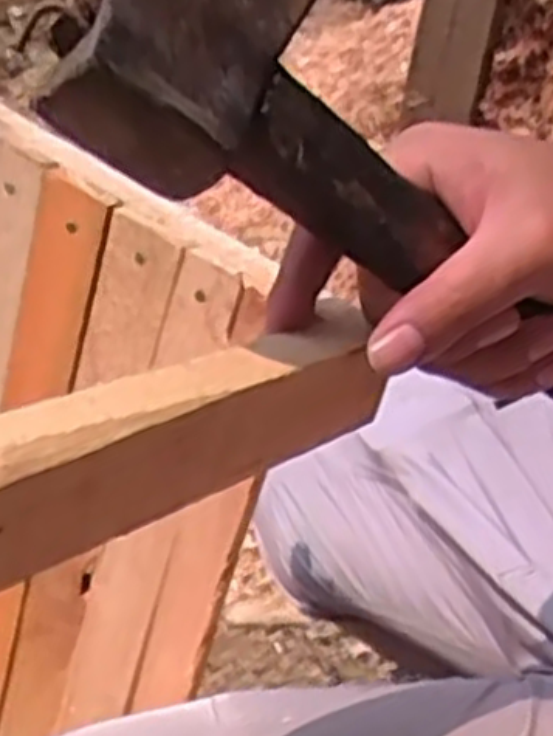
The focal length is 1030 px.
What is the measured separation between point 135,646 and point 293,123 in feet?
0.873

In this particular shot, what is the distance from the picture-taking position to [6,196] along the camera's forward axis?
450 millimetres

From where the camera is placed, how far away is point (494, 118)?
1193mm

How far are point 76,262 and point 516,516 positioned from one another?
0.305 meters

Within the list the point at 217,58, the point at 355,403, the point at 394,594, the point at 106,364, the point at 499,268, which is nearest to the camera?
the point at 217,58

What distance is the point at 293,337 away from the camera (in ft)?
1.160

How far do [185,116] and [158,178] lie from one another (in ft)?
0.091

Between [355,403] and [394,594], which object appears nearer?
[355,403]

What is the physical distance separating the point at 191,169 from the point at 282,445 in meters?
0.101

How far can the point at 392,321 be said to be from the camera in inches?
13.74

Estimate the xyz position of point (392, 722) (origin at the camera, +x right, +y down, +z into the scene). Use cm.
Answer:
(4.6, 14.1, 40.4)

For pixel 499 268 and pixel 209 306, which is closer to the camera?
pixel 499 268

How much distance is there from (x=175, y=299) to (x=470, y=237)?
12.0 cm

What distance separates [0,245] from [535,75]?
83.9cm

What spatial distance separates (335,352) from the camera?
35.6 centimetres

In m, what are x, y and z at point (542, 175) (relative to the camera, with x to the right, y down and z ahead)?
(0.090, -0.065, 0.351)

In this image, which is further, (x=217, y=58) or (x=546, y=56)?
(x=546, y=56)

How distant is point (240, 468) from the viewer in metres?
0.338

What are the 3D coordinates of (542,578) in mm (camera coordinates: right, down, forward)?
(140, 111, 536)

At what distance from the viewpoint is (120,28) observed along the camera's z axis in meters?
0.285

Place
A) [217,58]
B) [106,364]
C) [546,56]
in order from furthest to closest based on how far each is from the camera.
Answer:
[546,56]
[106,364]
[217,58]

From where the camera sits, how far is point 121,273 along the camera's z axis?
42.1 cm

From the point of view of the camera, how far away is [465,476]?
63.5 centimetres
